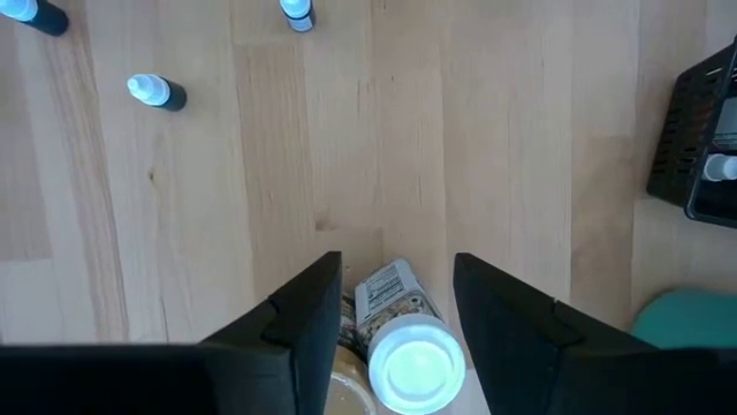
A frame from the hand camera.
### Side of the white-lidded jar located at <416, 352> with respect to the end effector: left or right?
Pretty sure it's right.

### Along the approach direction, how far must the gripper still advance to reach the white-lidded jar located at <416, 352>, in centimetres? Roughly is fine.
The white-lidded jar located at <416, 352> is 4 cm ahead.

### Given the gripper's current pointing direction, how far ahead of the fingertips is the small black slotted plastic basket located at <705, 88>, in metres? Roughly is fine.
0.15 m along the approach axis.

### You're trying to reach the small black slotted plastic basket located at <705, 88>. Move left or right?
That's right.

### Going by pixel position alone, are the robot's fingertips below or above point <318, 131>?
The robot's fingertips appear below point <318, 131> in the image.

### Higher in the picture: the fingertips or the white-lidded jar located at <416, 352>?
In the picture, the fingertips appear higher than the white-lidded jar located at <416, 352>.

